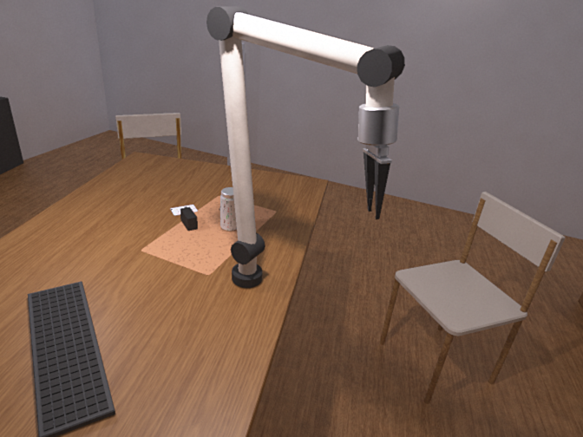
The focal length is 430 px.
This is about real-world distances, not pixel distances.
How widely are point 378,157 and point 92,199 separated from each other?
113.4cm

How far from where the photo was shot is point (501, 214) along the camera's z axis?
199.8 centimetres

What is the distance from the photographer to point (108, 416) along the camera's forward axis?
0.785m

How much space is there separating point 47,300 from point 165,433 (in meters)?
0.487

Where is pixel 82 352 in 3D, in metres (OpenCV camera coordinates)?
(-0.448, 0.288, 0.892)

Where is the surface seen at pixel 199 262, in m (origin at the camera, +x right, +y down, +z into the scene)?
(-0.272, 0.128, 1.243)

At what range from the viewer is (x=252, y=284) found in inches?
45.35

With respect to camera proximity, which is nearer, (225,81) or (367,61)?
(367,61)

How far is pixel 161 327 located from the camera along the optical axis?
1002 millimetres

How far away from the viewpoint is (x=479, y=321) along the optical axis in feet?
6.107

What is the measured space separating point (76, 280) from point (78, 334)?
0.760 ft

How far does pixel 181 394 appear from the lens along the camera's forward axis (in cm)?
84.6

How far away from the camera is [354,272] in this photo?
288.2cm

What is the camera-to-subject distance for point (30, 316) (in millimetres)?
971

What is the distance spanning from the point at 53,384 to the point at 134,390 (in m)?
0.158

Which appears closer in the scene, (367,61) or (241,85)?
(367,61)

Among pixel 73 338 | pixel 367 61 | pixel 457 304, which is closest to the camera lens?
pixel 367 61

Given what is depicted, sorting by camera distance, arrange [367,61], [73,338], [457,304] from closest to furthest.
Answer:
1. [367,61]
2. [73,338]
3. [457,304]

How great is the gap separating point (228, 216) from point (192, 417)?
0.689 m

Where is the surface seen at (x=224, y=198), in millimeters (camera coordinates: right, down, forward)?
(-215, -62, 1353)

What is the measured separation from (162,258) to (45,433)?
576 mm

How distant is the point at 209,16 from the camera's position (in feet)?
2.903

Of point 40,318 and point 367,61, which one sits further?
point 40,318
